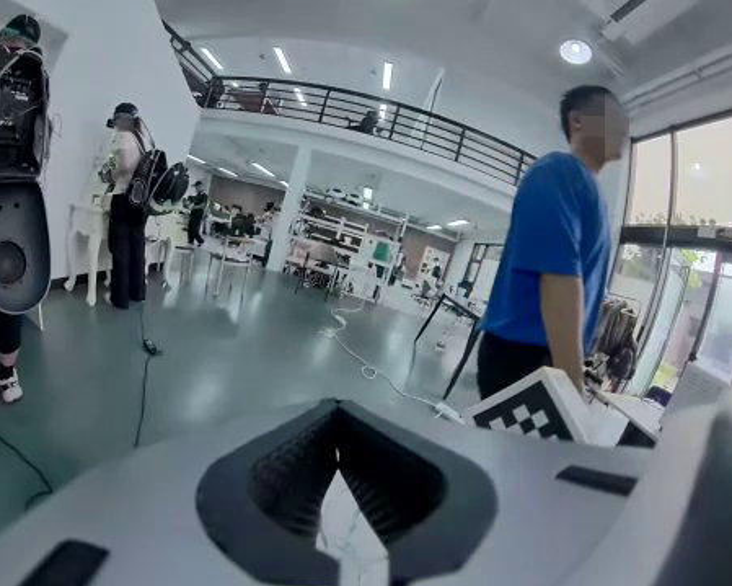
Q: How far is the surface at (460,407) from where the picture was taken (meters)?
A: Around 2.033 meters.
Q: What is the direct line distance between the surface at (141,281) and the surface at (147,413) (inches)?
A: Around 57.4 inches.
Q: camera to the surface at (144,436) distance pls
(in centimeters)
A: Around 75.6 centimeters.
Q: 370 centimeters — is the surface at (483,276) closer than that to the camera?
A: Nope.
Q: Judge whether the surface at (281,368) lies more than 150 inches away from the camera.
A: Nope.
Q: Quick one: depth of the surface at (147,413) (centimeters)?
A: Around 87.0 centimeters.
